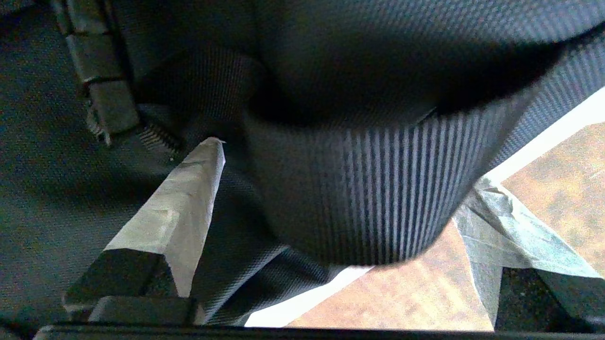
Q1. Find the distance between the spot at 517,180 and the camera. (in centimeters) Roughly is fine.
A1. 28 cm

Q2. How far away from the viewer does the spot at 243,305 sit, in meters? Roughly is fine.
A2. 0.19 m

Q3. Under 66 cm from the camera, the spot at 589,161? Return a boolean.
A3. true

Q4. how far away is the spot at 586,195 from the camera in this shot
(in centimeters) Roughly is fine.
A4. 28 cm

